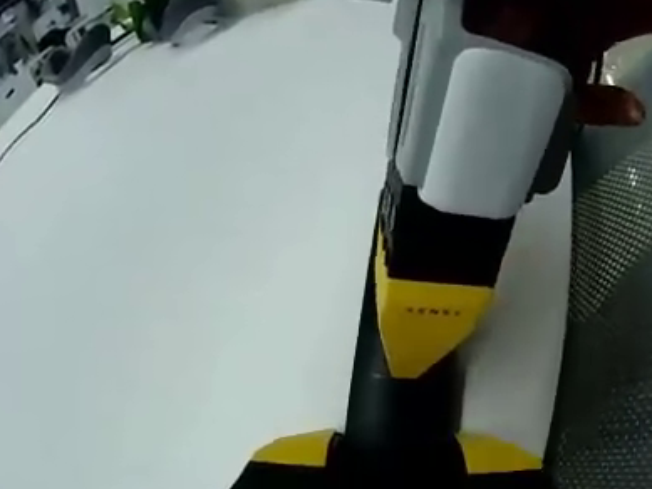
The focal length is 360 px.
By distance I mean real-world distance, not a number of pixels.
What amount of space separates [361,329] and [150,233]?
153 mm

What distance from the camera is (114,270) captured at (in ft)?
0.646

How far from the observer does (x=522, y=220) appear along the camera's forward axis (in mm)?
161

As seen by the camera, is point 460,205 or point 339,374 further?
point 339,374

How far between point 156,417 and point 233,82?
11.10 inches

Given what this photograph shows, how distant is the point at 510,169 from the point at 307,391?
4.66 inches

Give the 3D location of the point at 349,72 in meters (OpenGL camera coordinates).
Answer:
(0.015, 0.146, -0.276)

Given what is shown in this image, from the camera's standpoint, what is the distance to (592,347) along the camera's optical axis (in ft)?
0.386

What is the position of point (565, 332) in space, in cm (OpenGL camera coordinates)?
(10.7, -4.0, -13.0)

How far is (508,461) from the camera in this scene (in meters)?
0.073

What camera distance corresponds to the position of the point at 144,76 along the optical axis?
0.384 m

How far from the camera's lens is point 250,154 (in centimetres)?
23.1

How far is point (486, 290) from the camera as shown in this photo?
0.243 ft

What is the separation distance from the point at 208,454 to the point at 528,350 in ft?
0.472

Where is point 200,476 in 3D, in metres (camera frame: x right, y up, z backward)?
(-0.059, -0.097, -0.122)

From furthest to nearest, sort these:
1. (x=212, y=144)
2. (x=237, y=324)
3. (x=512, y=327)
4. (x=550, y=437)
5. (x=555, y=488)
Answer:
(x=212, y=144) → (x=237, y=324) → (x=512, y=327) → (x=550, y=437) → (x=555, y=488)

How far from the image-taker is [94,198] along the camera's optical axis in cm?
24.7

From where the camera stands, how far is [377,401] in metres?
0.116

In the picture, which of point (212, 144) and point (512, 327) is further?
point (212, 144)

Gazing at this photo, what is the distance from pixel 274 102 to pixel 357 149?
0.098 meters

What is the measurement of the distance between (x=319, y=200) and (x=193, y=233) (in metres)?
0.077

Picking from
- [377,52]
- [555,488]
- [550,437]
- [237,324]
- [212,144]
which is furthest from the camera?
[377,52]

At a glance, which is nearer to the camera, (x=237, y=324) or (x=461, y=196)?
(x=461, y=196)
